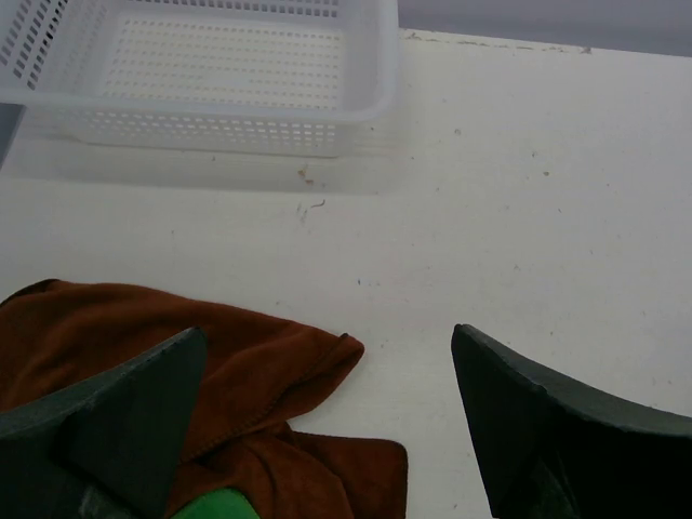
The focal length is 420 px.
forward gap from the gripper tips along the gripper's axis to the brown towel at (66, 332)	4.2 inches
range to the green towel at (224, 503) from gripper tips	8.7 inches
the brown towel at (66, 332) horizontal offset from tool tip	8.9 inches to the left
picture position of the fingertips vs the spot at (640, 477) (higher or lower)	higher
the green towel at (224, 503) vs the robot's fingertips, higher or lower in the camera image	lower
